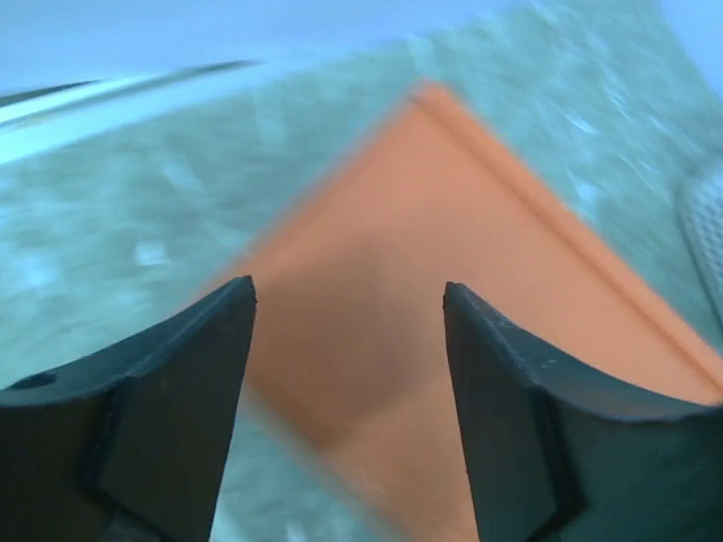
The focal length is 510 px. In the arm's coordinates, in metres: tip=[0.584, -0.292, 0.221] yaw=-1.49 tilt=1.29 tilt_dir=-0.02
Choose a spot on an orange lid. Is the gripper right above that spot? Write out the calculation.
Orange lid: pixel (397, 307)
Where the gripper would land: (310, 325)
Gap right in the picture ≈ 0.035 m
Gap up in the picture ≈ 0.010 m
Picture right, in the arm's axes = (cos(yaw), sin(yaw)) = (cos(-1.49), sin(-1.49)) = (0.081, -0.997)
Picture up, in the arm's axes = (-sin(yaw), cos(yaw)) = (0.997, 0.081)
Move = gap right × picture right + gap up × picture up = 0.035 × (0.081, -0.997) + 0.010 × (0.997, 0.081) = (0.013, -0.034) m
Goal = tip + move = (0.584, -0.292) + (0.013, -0.034) = (0.597, -0.326) m
Distance to move = √(0.013² + (-0.034)²) = 0.036 m
Lined up (within 0.02 m)? 0.036 ≥ 0.02, so no
